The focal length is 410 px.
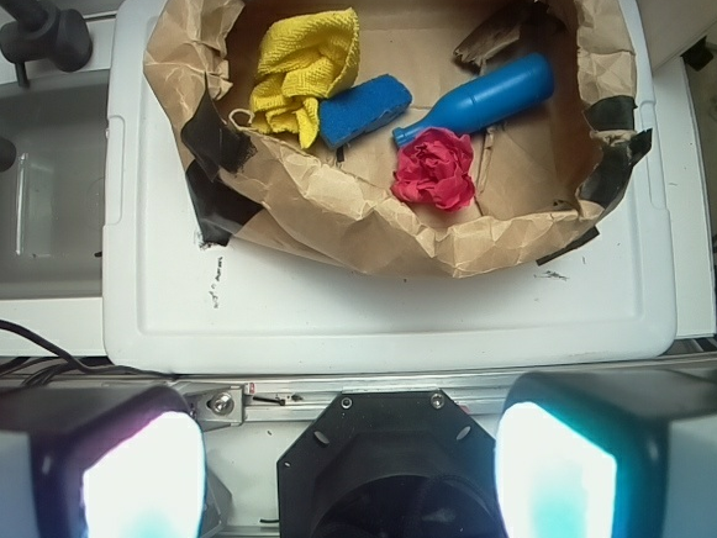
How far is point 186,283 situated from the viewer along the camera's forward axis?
0.886ft

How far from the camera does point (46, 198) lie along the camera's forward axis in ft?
0.93

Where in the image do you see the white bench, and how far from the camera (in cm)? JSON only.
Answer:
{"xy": [381, 310], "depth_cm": 27.6}

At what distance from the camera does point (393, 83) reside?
27.6 centimetres

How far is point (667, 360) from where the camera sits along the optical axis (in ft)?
0.93

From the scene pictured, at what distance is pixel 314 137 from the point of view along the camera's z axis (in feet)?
0.86

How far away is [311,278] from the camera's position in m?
0.28

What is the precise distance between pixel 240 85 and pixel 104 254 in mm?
153

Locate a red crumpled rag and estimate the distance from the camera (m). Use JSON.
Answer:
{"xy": [433, 168], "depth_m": 0.256}

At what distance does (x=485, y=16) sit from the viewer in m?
0.29

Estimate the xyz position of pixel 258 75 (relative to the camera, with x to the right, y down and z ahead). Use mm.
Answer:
(-63, -123, 251)

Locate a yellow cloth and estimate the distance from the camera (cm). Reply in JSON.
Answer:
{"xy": [300, 64], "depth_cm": 25.0}

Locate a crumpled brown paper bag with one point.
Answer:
(331, 219)

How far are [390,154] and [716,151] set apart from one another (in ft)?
0.86

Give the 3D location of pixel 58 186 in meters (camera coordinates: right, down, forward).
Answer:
(-0.225, -0.062, 0.283)

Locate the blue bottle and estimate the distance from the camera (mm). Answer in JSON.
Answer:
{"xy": [480, 101], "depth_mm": 268}

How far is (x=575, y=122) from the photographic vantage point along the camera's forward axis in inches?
11.05

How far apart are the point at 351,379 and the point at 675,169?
288 mm

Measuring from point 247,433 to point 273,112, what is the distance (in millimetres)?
213
